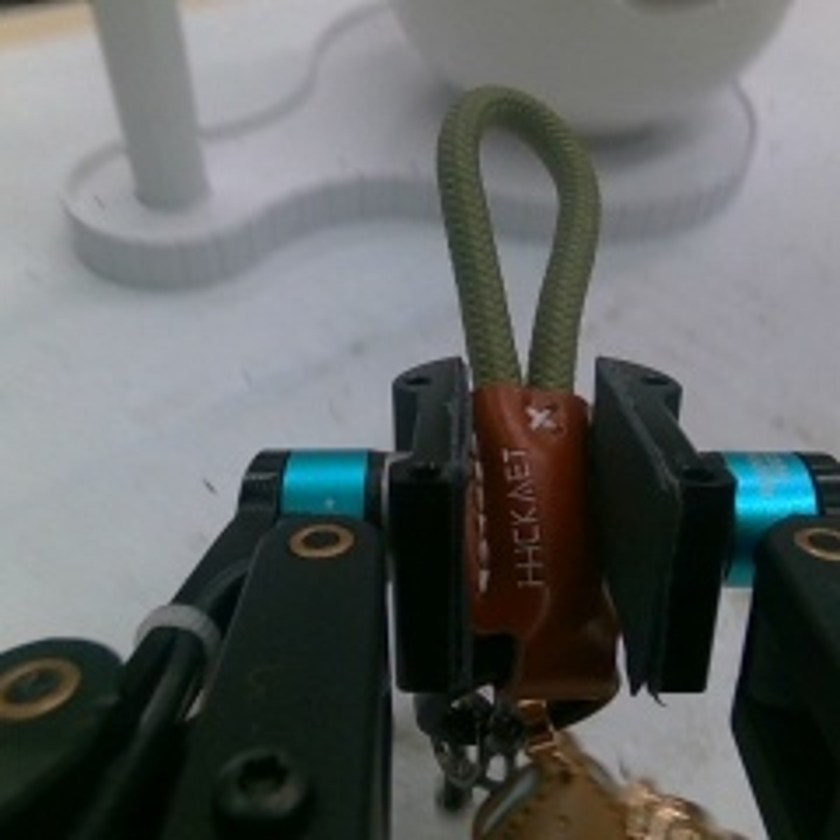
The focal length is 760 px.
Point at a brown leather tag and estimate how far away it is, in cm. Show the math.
Pixel: (540, 603)
Edge pixels: (529, 390), (551, 698)
Size in the image = √((551 - 529)² + (698 - 390)²) = 309 px
Actual size ≈ 4.2 cm
Distance = focal length × actual size / size in the image = 760 × 4.2 / 309 = 10.3 cm
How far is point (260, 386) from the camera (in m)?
0.191
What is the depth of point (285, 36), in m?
0.298
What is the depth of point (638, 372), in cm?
11.2
